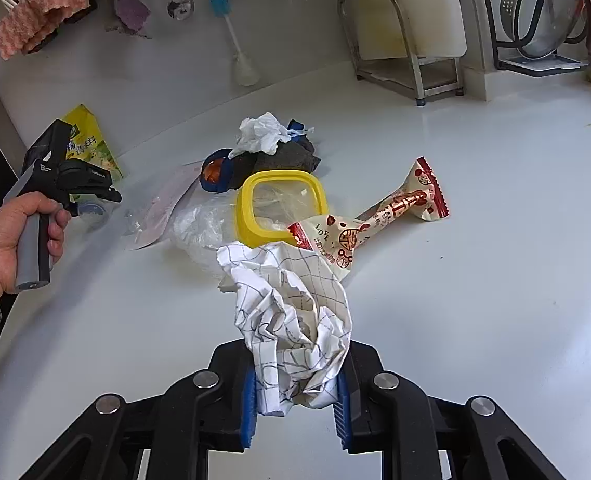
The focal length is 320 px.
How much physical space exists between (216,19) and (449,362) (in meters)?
0.57

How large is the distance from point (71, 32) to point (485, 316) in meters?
0.69

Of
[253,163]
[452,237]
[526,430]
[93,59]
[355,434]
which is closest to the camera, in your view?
[355,434]

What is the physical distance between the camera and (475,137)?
11.20 inches

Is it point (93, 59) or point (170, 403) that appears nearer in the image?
point (170, 403)

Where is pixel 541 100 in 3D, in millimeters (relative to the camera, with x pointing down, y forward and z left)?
(-196, 313, -341)

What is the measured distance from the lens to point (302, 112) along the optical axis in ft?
1.56

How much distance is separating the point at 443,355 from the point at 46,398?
1.029 ft

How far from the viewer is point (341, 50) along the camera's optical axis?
20.42 inches

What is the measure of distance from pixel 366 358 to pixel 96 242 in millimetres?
411

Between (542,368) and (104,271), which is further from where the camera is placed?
(104,271)

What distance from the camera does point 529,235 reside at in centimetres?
17.8

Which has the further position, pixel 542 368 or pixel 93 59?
pixel 93 59

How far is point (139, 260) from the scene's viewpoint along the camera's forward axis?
30.2cm

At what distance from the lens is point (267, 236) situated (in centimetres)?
21.2

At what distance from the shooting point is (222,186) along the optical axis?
32.3 centimetres

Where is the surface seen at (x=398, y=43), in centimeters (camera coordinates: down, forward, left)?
(-26.4, 35.3, -13.8)

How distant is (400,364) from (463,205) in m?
0.14

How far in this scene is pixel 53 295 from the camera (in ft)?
1.03

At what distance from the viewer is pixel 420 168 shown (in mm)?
216

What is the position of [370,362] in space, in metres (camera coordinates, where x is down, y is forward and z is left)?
(0.035, 0.085, -0.022)

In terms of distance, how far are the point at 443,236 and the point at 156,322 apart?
222mm

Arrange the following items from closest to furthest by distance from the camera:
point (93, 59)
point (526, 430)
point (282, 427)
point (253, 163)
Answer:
point (526, 430)
point (282, 427)
point (253, 163)
point (93, 59)
